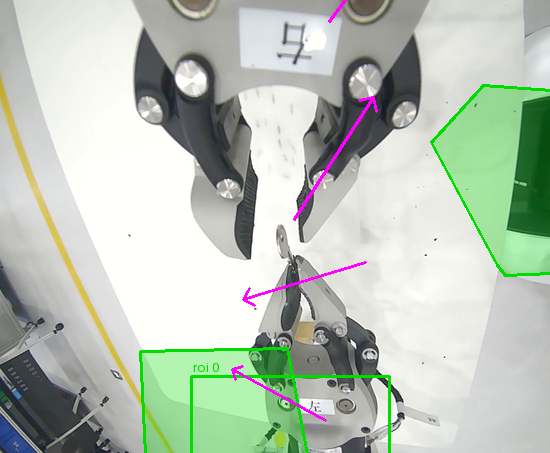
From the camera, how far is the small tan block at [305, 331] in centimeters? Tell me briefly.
About 31.8 cm from the camera.
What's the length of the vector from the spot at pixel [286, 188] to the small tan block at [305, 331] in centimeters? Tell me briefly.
I'd say 19.7 cm.
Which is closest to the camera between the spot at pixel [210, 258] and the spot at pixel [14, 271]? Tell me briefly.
The closer one is the spot at pixel [210, 258].
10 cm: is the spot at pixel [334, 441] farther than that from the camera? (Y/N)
Y
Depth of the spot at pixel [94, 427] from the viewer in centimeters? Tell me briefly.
Estimated at 307.0 cm.
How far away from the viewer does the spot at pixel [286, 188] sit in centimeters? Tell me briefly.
28.0 cm, roughly.
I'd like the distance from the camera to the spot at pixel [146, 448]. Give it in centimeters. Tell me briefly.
Somewhere near 273.6 cm.
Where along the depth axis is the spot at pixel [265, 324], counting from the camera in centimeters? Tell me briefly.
It's 15.4 cm away.
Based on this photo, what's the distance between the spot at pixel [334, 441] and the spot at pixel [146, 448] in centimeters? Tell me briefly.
About 412.9 cm.
